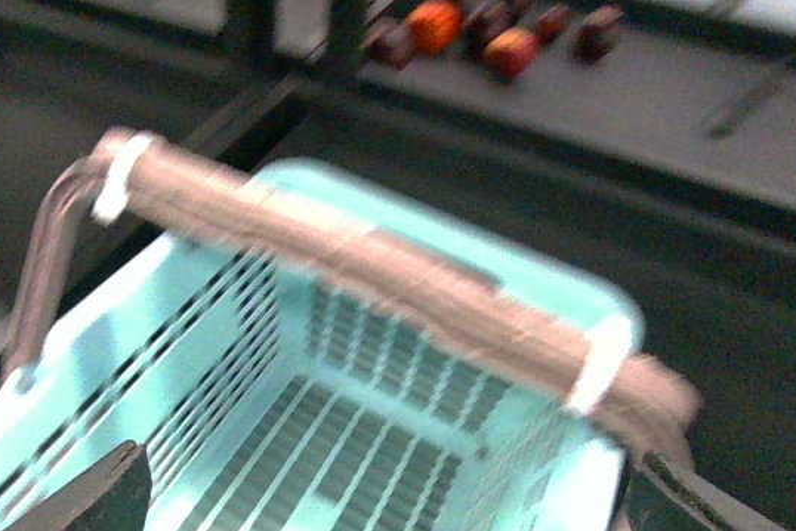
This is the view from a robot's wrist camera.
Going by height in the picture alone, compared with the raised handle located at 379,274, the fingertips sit lower.
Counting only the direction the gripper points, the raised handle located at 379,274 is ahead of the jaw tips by 13 centimetres.
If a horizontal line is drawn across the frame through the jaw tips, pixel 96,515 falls below it.
